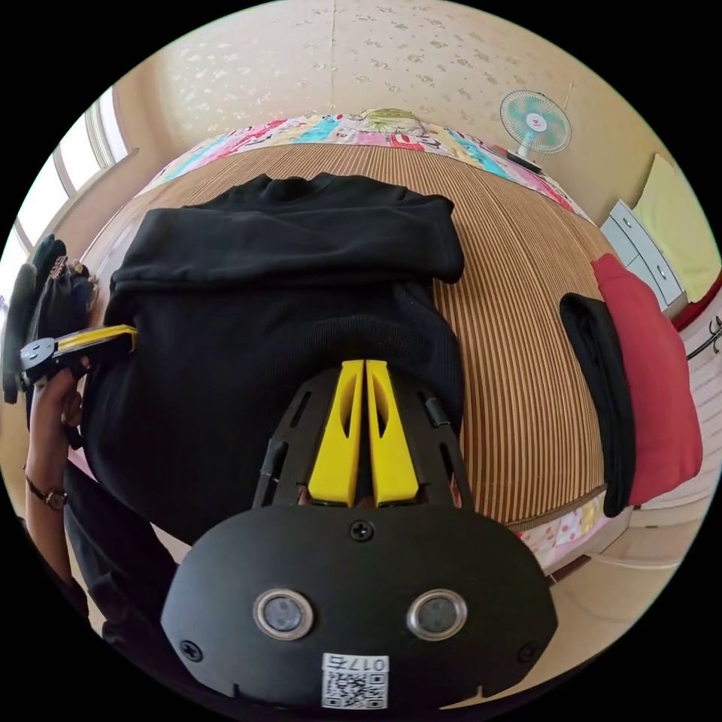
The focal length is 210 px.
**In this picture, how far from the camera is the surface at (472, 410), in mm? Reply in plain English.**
Measured from the camera, the surface at (472, 410) is 178 mm away.

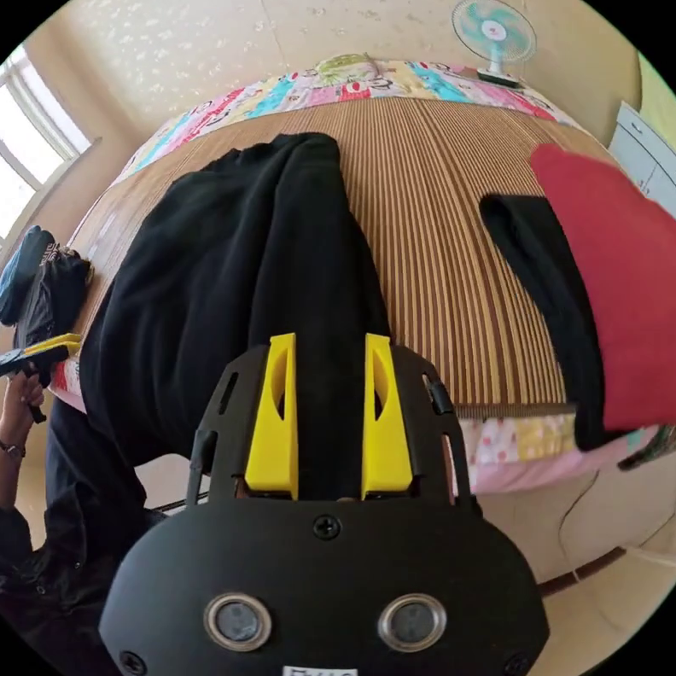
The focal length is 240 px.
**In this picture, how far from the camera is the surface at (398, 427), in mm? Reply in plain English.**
Measured from the camera, the surface at (398, 427) is 74 mm away.

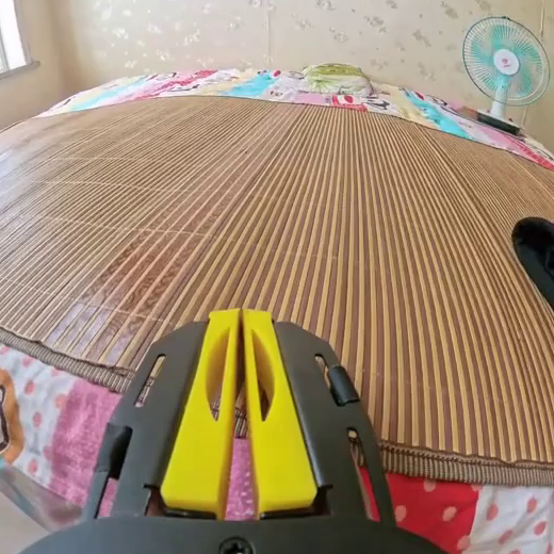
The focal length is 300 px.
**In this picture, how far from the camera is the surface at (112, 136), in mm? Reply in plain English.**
Measured from the camera, the surface at (112, 136) is 560 mm away.

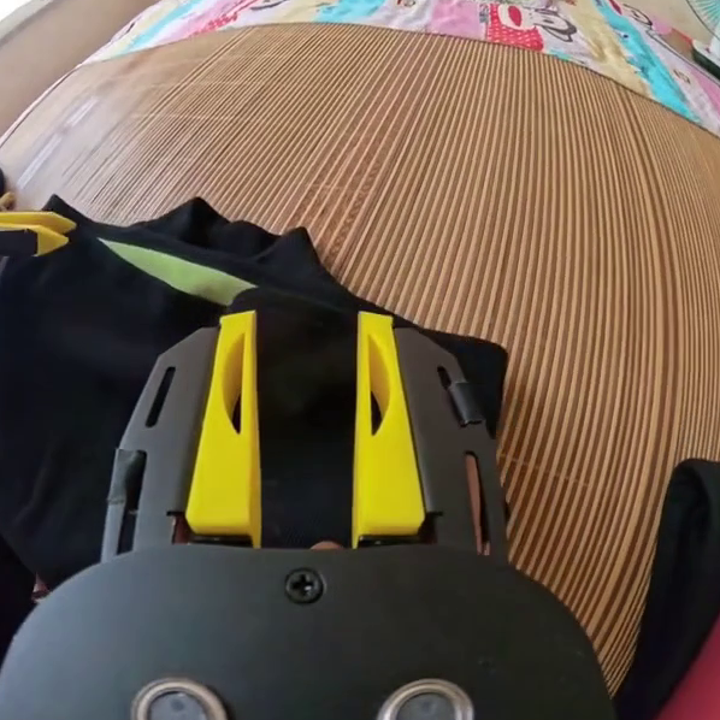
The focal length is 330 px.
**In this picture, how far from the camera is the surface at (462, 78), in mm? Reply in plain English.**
Measured from the camera, the surface at (462, 78) is 385 mm away.

